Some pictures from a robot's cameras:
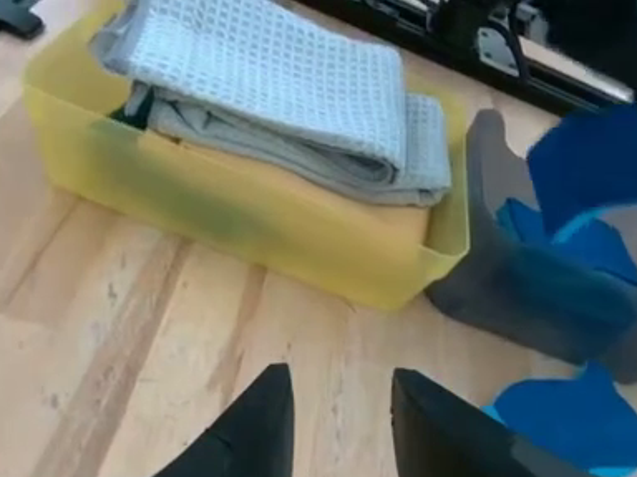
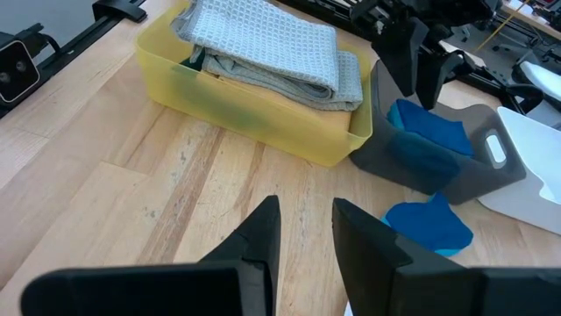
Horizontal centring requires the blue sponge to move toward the left.
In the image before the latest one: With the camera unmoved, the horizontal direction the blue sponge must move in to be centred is left.
